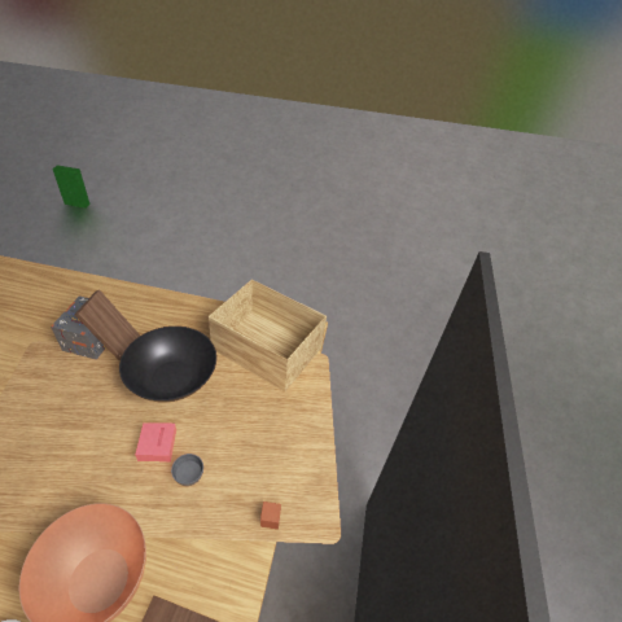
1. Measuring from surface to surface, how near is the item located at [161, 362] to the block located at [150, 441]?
around 4 cm
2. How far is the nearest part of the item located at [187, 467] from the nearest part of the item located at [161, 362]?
around 10 cm
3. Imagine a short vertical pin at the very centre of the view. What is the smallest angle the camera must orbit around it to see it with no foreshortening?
around 44 degrees
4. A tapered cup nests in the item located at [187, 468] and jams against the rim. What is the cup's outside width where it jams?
around 5 cm
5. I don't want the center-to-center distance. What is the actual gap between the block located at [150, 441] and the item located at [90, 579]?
around 12 cm
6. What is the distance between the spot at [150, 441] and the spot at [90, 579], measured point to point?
around 22 cm
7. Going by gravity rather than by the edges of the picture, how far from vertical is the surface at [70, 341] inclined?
around 0 degrees
